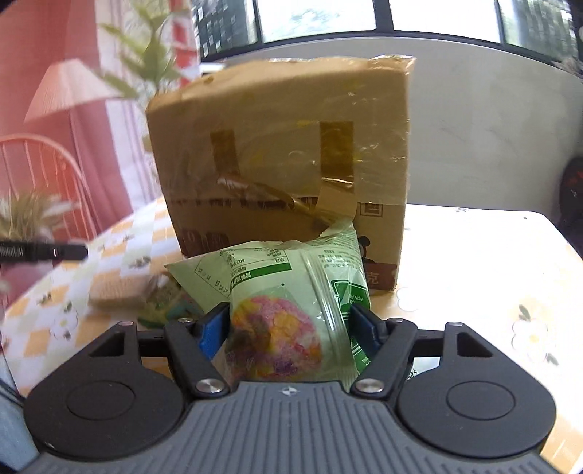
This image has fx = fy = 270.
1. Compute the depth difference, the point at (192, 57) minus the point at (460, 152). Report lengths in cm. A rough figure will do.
-50 cm
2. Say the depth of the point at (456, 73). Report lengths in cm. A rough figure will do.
98 cm
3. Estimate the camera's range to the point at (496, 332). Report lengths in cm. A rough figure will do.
19 cm
